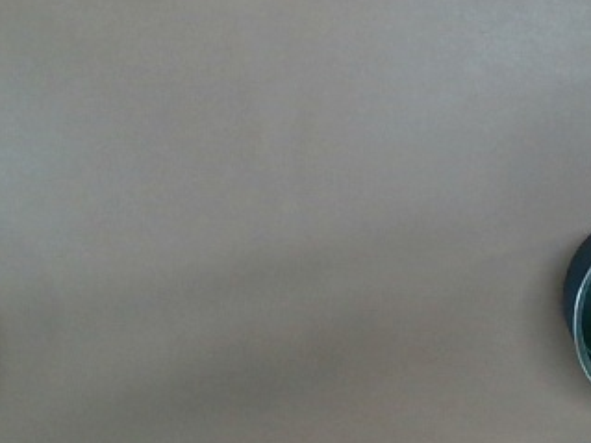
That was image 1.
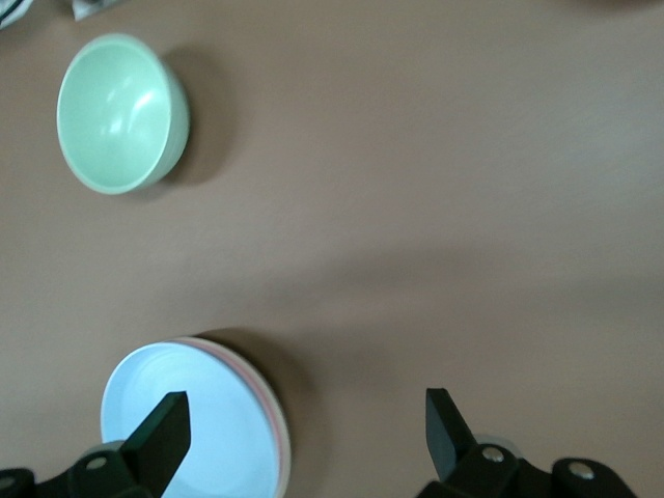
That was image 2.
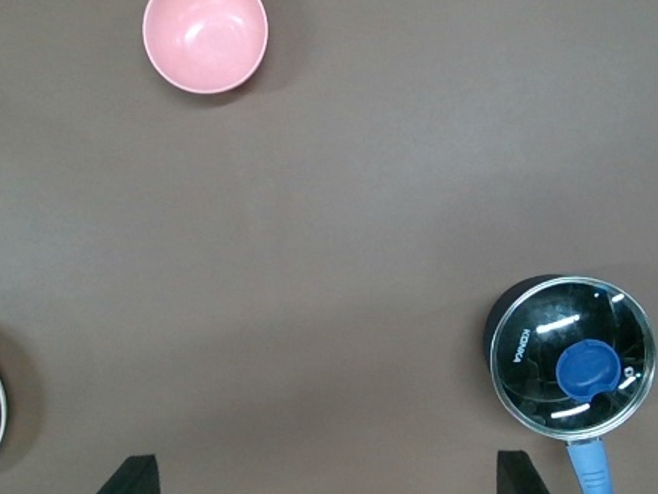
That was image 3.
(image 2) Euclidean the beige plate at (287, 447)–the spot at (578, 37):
39.4 centimetres.
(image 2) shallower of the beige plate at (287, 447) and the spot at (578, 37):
The spot at (578, 37).
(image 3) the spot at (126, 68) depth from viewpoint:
69.0 centimetres.
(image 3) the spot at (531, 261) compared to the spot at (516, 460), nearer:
The spot at (516, 460).
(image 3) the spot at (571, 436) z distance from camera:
58.0 centimetres.
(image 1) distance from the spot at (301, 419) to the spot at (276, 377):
4.7 centimetres.
